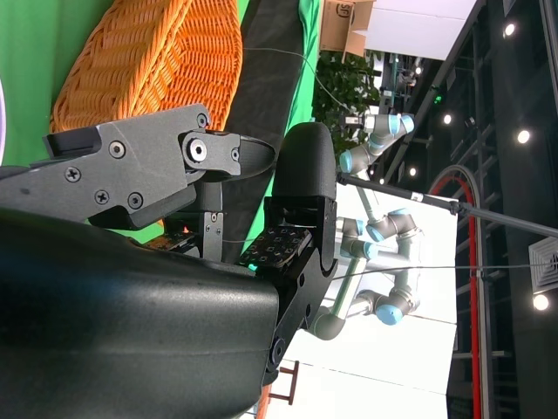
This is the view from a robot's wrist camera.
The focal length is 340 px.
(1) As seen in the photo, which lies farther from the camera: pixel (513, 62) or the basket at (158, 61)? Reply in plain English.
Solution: Depth comparison of pixel (513, 62) and the basket at (158, 61): the farther is pixel (513, 62).
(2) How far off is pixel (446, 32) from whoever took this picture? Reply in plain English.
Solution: Along the camera's viewing axis, pixel (446, 32) is 2.52 m out.
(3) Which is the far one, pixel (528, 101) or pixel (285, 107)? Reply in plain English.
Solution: Of pixel (528, 101) and pixel (285, 107), the one with the larger depth is pixel (528, 101).
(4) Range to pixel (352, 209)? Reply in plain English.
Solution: In camera coordinates, pixel (352, 209) has a depth of 1.90 m.
